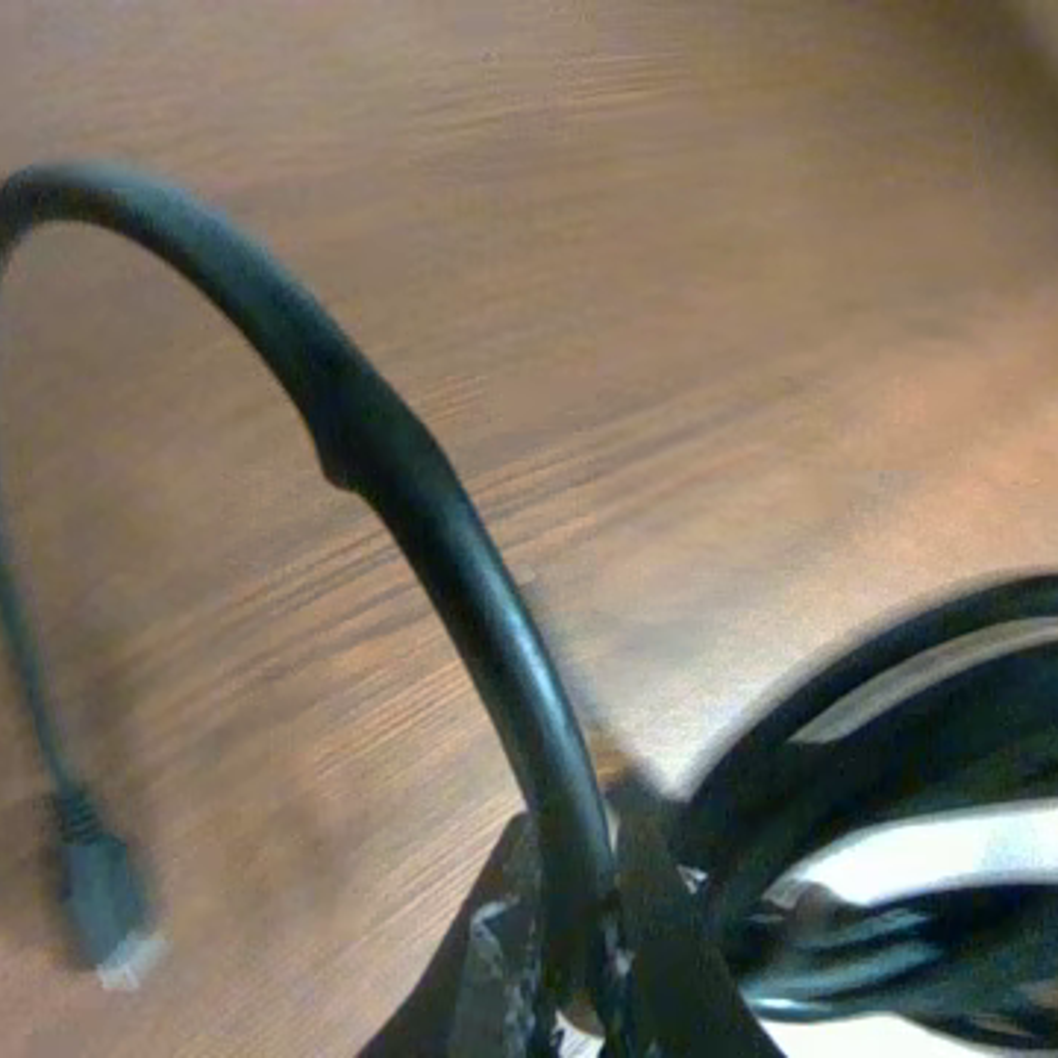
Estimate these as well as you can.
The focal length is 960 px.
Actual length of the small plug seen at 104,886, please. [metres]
0.052 metres
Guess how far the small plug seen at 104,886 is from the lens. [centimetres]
23.7 centimetres
